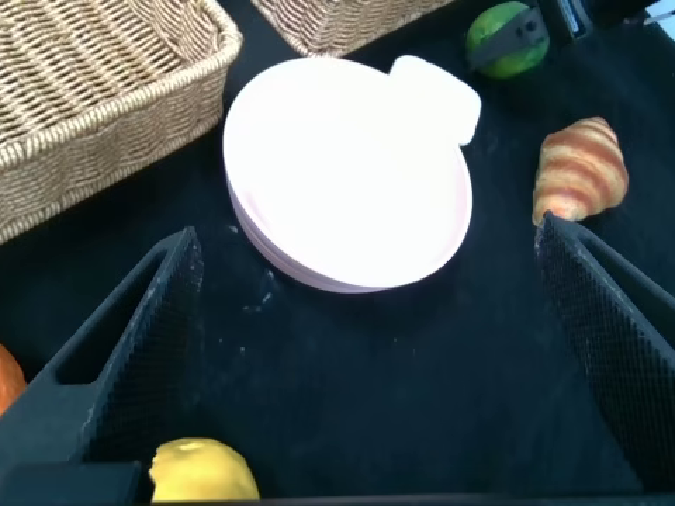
Distance of the spot at column 348, row 35 from the lens, in meters? Just the number.
Answer: 0.381
From this vantage point, how far off is the spot at column 416, row 62, in meters? Just the number.
Answer: 0.389
Under 0.03 metres from the camera, the spot at column 59, row 422? Return a boolean.
Answer: False
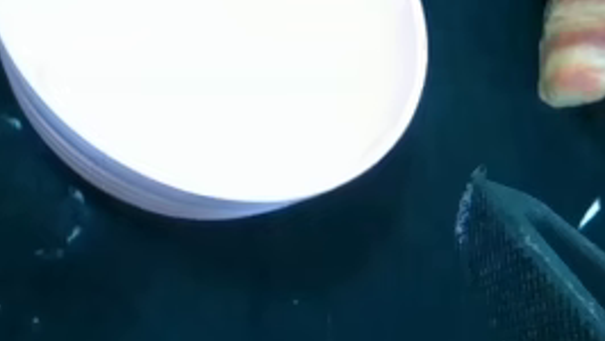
Distance of the spot at column 410, row 173 from the lens, in meters? Just the number.
Answer: 0.339
From this vantage point, how far off is the spot at column 590, row 223, in meters? Just the number.
Answer: 0.374
Under 0.21 metres from the camera, the spot at column 164, row 242? Return a boolean.
Answer: False
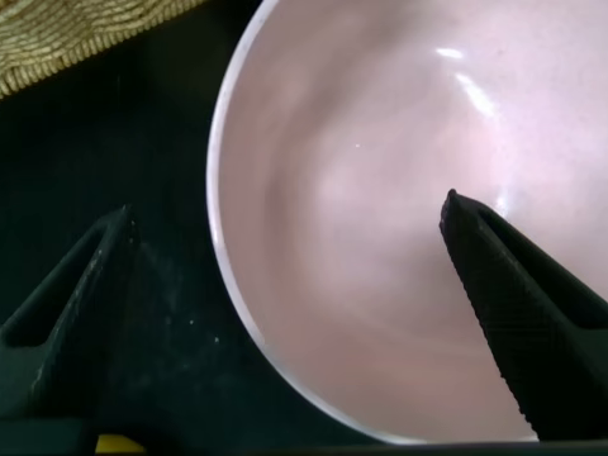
Distance of the spot at column 63, row 38 from the lens, in meters? Just the number.
Answer: 0.126
From this vantage point, how far off is the spot at column 62, row 43, in meters? Just the number.
Answer: 0.129
Under 0.067 metres from the camera, the spot at column 71, row 128? Return a boolean.
Answer: False
